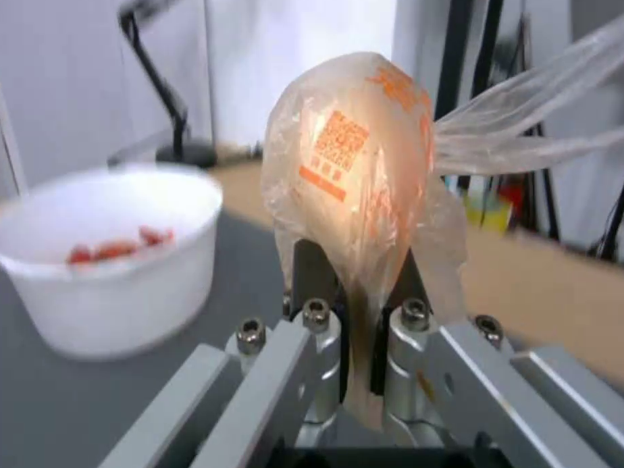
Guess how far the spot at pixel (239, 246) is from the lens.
52.9 centimeters

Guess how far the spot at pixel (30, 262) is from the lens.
36.1 centimeters

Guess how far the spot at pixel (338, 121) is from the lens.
11.6 centimeters

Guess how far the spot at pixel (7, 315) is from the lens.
40.3 centimeters

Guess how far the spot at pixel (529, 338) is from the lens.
38.1 centimeters

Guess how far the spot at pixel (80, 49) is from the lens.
94.9 centimeters

